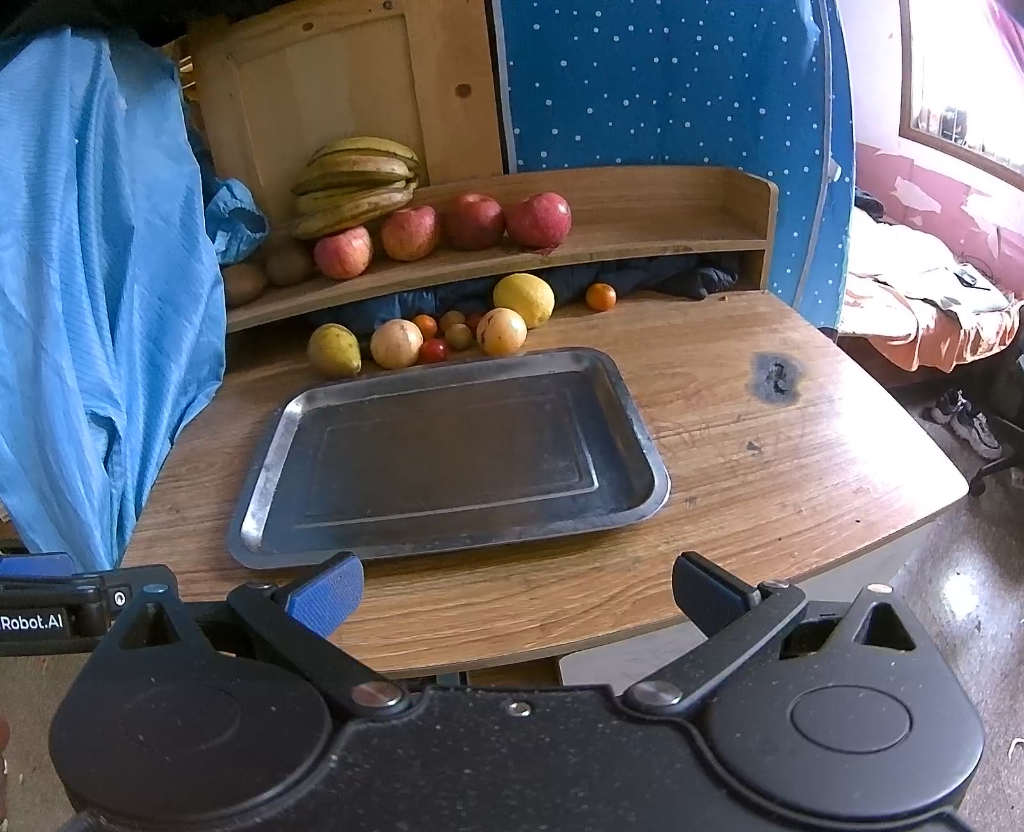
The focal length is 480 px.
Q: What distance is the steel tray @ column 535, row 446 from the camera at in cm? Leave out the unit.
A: 35.6
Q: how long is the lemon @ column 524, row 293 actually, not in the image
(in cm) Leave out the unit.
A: 6.2
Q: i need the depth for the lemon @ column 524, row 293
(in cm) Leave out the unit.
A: 45.7
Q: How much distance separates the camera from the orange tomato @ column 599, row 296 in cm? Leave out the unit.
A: 49.6
